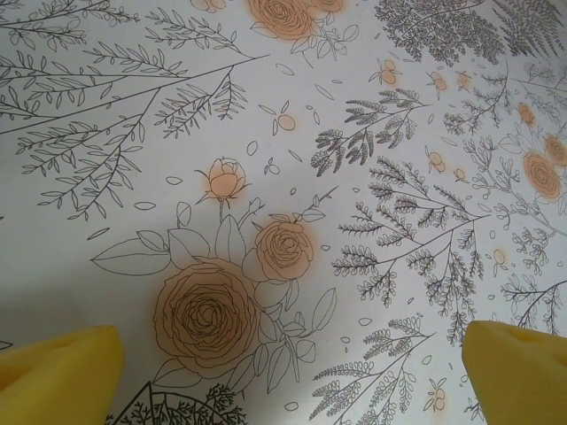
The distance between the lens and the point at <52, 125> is thirteen centimetres.
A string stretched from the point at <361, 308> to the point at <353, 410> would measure four centimetres.
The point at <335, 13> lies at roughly twenty-two centimetres from the camera.
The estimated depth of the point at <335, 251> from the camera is sixteen centimetres.
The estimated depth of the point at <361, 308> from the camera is fifteen centimetres.
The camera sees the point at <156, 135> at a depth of fourteen centimetres.
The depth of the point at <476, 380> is nine centimetres.
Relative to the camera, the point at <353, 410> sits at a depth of fourteen centimetres.
